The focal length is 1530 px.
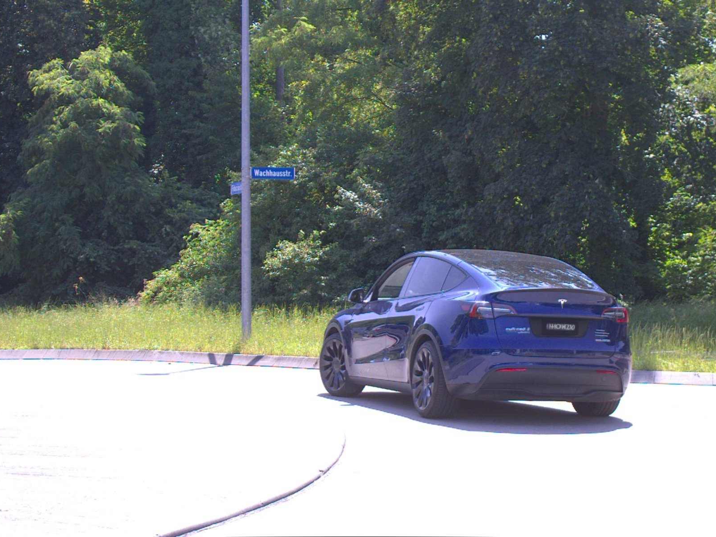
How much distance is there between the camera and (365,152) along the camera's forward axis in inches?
1557

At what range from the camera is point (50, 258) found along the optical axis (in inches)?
1932

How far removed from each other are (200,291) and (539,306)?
26364mm

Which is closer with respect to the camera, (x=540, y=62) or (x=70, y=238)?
(x=540, y=62)

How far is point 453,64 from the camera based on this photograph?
35247 millimetres

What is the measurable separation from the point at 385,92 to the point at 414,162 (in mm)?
4629

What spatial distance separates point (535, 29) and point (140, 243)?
710 inches

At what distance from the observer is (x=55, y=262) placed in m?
48.7

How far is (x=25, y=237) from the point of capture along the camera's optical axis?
151 feet

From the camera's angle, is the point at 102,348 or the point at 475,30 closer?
the point at 102,348

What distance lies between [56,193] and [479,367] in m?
36.2

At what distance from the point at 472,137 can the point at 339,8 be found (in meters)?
7.54

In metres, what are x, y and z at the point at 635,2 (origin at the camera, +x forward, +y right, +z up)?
(33.41, 6.04, 5.75)

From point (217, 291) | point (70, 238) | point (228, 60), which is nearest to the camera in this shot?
point (217, 291)

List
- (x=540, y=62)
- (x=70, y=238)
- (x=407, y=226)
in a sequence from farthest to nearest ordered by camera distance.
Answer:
(x=70, y=238) > (x=407, y=226) > (x=540, y=62)

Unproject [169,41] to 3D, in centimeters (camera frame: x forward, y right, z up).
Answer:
(5596, -689, 822)

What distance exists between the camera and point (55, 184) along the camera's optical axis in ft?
160

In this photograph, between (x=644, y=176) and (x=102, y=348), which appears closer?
(x=102, y=348)

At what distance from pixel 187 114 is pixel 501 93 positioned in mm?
21713

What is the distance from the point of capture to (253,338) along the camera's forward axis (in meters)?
25.3

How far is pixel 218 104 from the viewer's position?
177 feet

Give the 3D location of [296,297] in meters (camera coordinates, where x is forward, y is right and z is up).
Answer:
(37.13, -1.50, -0.70)

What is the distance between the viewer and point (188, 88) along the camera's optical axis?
55.2 metres
